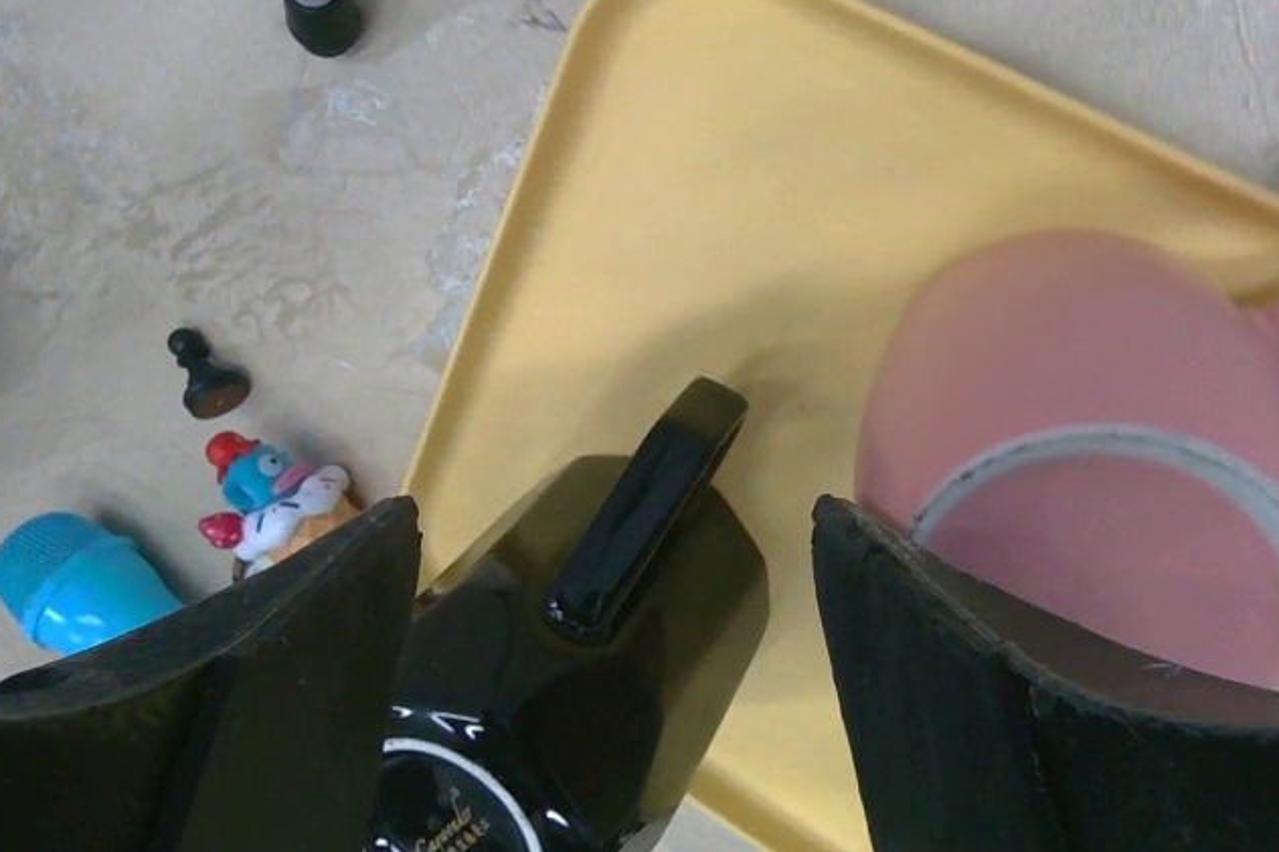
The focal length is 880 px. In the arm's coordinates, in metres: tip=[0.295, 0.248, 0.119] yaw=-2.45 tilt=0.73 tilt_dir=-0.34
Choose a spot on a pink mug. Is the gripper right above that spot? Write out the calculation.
Pink mug: at (1122, 484)
Where the gripper would land: (709, 486)
Error right in the picture ≈ 0.074 m
Error up in the picture ≈ 0.023 m
Picture right, in the arm's axes = (cos(yaw), sin(yaw)) = (cos(-2.45), sin(-2.45)) = (-0.770, -0.638)
Picture up, in the arm's axes = (-sin(yaw), cos(yaw)) = (0.638, -0.770)
Move = error right * picture right + error up * picture up = 0.074 * (-0.770, -0.638) + 0.023 * (0.638, -0.770) = (-0.042, -0.065) m
Target = tip + move = (0.295, 0.248) + (-0.042, -0.065) = (0.253, 0.183) m
Length of the move = sqrt((-0.042)^2 + (-0.065)^2) = 0.077 m
Lined up (within 0.02 m)? 0.077 >= 0.02, so no
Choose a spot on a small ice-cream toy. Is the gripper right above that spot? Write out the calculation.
Small ice-cream toy: at (276, 492)
Where the gripper would land: (709, 486)
Error right in the picture ≈ -0.151 m
Error up in the picture ≈ -0.026 m
Picture right, in the arm's axes = (cos(yaw), sin(yaw)) = (cos(-2.45), sin(-2.45)) = (-0.770, -0.638)
Picture up, in the arm's axes = (-sin(yaw), cos(yaw)) = (0.638, -0.770)
Move = error right * picture right + error up * picture up = -0.151 * (-0.770, -0.638) + (-0.026) * (0.638, -0.770) = (0.100, 0.116) m
Target = tip + move = (0.295, 0.248) + (0.100, 0.116) = (0.395, 0.364) m
Length of the move = sqrt(0.100^2 + 0.116^2) = 0.153 m
Lined up (within 0.02 m)? 0.153 >= 0.02, so no
